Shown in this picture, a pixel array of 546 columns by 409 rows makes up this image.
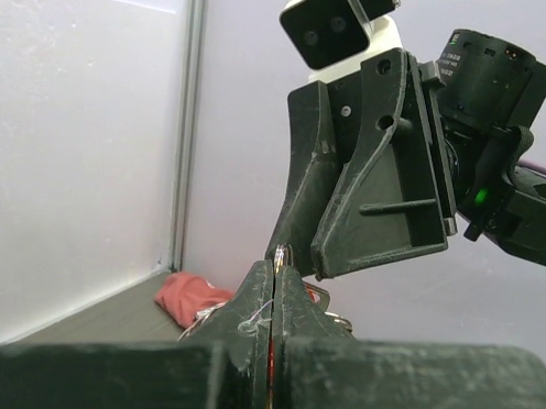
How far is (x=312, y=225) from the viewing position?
0.190 meters

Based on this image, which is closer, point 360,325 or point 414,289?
point 414,289

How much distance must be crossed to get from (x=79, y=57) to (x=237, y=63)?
0.297m

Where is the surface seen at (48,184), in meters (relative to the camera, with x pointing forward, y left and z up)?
(0.739, 0.383, 0.034)

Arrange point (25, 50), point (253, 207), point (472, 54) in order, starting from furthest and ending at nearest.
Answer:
point (253, 207), point (25, 50), point (472, 54)

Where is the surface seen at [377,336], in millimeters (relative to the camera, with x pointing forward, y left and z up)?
(844, -208, -265)

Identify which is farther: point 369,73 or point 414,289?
point 414,289

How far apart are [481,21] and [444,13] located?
58 millimetres

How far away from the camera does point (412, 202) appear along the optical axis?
0.196m

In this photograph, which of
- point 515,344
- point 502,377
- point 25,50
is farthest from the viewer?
point 515,344

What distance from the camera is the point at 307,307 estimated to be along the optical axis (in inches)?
4.00

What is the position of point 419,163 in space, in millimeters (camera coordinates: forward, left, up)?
(201, -69, 19)

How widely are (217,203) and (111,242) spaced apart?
0.241 meters

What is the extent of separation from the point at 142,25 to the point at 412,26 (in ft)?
1.572

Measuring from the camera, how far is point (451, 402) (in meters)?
0.032

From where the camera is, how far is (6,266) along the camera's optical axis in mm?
712

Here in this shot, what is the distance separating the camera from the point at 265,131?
88.1 cm

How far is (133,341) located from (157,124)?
438mm

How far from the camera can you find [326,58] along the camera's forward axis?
0.254m

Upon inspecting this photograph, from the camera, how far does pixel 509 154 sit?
0.277 metres

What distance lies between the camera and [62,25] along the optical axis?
0.679 m

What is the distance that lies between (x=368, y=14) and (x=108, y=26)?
0.641 metres

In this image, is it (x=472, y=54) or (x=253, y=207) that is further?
(x=253, y=207)
